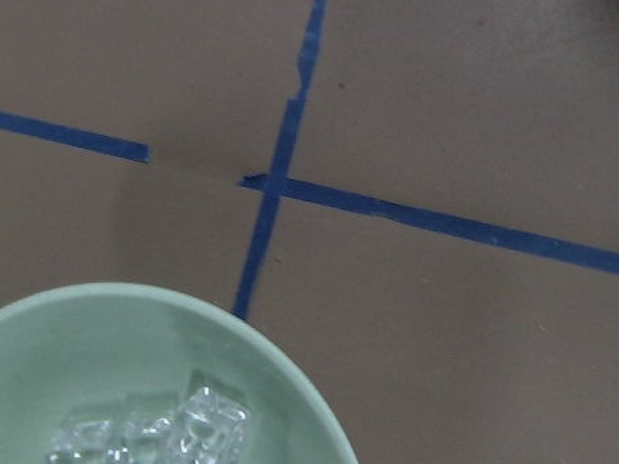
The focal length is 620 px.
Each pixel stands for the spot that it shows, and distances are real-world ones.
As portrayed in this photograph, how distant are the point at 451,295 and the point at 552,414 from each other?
0.07 m

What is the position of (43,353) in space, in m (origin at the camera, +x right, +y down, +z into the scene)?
(-0.079, 0.036, 0.187)

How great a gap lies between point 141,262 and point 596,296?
0.751ft

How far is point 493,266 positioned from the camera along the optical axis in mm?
301

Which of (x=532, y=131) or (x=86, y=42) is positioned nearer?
(x=532, y=131)

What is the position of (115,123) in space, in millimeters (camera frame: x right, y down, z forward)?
(-106, -59, 339)

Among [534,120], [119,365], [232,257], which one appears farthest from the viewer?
[232,257]

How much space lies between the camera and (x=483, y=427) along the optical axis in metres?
0.30

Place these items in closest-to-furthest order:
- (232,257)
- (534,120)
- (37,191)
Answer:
1. (534,120)
2. (232,257)
3. (37,191)

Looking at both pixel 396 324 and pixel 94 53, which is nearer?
pixel 396 324

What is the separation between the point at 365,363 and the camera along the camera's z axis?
1.019 ft

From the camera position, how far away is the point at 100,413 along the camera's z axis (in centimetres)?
19.8

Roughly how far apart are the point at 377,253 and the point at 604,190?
0.11 m

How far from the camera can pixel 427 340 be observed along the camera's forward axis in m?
0.31

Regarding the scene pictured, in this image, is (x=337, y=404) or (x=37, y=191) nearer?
(x=337, y=404)

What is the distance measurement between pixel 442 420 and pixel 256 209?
0.459ft

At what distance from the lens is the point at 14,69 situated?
0.35 meters

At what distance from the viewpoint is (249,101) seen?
326mm

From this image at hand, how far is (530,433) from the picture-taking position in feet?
0.97

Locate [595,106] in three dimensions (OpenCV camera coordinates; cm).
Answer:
(13.7, -6.0, 29.5)

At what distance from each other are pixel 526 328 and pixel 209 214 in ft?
0.56

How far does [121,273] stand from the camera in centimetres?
33.6

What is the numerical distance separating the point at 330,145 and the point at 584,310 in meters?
0.15
